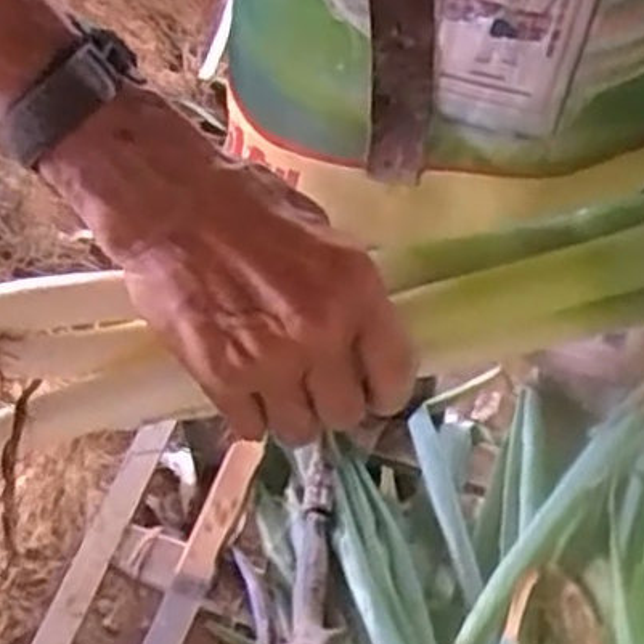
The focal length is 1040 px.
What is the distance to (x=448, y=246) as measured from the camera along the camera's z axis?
1.662 ft

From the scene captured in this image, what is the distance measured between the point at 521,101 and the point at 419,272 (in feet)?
0.321

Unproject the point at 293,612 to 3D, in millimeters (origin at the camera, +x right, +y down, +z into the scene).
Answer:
(-22, 211, 778)

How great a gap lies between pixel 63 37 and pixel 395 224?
10.42 inches

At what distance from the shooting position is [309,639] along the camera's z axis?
0.757 m

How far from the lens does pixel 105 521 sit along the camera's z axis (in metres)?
0.850

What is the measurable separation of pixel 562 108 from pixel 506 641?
1.211ft

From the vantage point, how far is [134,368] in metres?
0.464

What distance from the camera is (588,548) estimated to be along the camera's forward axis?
71.5 centimetres

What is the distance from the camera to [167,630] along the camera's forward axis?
0.809 metres

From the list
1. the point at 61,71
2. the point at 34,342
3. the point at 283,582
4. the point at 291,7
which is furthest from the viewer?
the point at 283,582

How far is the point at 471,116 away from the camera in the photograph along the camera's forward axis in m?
0.529

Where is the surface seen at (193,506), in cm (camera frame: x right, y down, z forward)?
(-14.0, 19.9, 114.0)

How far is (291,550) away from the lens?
0.819 meters

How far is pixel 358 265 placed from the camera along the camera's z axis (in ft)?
1.372

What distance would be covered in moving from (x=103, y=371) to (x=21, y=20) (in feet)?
0.517

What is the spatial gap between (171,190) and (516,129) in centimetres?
20.1

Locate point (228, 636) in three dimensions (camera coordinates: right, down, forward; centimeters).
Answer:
(-9.2, 30.7, 104.4)

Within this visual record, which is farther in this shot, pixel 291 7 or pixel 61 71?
pixel 291 7

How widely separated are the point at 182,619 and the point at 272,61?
0.455m

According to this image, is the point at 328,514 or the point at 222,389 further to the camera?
the point at 328,514

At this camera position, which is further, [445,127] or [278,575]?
[278,575]

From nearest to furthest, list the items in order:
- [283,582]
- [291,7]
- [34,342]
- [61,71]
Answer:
[61,71] < [34,342] < [291,7] < [283,582]
